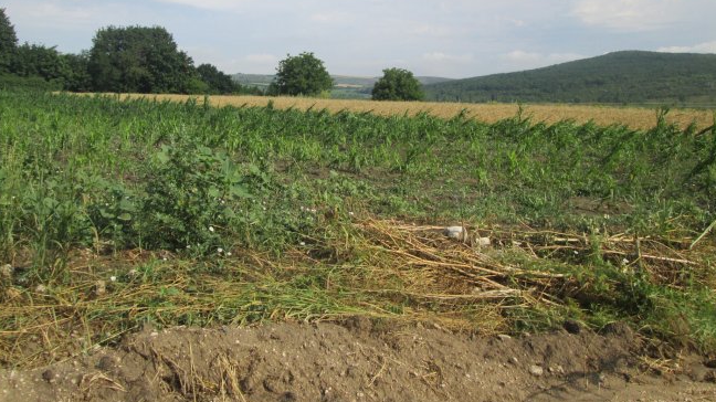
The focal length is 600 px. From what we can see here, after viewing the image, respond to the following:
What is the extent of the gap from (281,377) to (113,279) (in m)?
1.42

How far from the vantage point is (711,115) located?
24.5 metres

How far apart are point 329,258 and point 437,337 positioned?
126 cm

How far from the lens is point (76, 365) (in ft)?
10.4

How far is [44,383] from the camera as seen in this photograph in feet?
9.92

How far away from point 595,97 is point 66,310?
78.7m

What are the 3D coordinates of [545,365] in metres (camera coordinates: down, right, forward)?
(1.05, 1.19, 3.85)

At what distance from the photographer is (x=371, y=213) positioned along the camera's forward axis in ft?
20.4

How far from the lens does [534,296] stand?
461 cm

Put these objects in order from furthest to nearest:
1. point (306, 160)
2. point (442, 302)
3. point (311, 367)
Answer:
point (306, 160)
point (442, 302)
point (311, 367)

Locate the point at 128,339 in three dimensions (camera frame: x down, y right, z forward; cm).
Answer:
(77, -128, 333)

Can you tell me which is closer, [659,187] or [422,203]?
[422,203]

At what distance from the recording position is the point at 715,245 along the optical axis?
18.6 ft

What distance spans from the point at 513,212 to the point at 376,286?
267 centimetres

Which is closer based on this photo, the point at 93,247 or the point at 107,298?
the point at 107,298

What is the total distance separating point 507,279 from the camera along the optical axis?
15.6 feet

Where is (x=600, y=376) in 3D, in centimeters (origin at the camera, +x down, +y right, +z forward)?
(109, 151, 377)

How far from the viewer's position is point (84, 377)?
10.1 ft

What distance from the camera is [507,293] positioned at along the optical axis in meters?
4.51

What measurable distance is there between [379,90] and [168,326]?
237 feet

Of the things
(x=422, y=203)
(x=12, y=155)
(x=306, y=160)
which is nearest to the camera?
(x=12, y=155)

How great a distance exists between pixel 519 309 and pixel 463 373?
3.26ft

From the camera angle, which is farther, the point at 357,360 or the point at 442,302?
the point at 442,302
